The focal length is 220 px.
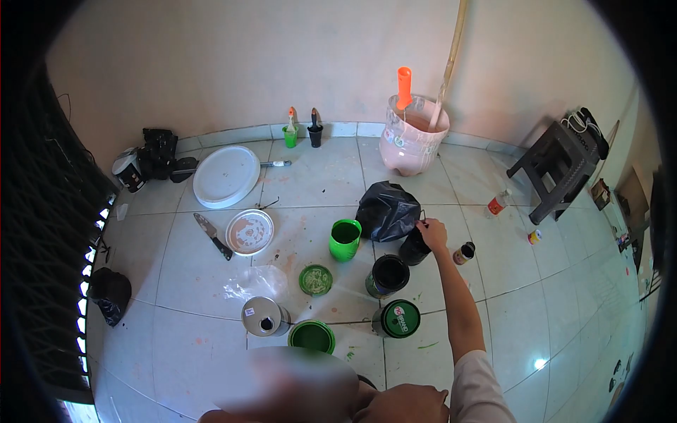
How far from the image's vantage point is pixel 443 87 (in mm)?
580

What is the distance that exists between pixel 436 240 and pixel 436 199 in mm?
380

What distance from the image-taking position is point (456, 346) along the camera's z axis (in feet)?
0.94

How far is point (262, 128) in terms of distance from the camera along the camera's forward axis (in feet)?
2.98

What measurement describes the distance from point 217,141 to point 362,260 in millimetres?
887

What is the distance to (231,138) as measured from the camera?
93.3 centimetres

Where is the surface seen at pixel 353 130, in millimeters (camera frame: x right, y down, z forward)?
(78, -408, 939)

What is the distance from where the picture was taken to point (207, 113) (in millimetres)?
819

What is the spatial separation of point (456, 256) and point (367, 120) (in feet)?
2.20

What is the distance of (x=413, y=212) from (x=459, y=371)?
0.47 meters

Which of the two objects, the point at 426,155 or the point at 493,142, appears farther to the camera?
the point at 493,142

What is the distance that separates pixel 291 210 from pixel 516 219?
1019mm

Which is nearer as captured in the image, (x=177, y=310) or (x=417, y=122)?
(x=177, y=310)

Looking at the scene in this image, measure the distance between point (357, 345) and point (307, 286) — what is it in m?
0.23

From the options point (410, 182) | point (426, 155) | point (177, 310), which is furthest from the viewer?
point (410, 182)

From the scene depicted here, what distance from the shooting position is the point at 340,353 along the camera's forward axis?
1.732 feet

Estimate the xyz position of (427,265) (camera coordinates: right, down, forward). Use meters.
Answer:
(0.313, 0.157, 0.687)

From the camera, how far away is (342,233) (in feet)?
1.87

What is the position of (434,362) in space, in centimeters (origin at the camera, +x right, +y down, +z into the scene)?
(29.7, 43.0, 50.0)

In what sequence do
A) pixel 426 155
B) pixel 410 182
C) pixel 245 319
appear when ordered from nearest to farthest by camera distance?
pixel 245 319, pixel 426 155, pixel 410 182

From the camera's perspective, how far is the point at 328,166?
881 mm

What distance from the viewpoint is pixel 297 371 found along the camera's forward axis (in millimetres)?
441

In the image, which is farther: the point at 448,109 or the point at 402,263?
the point at 448,109
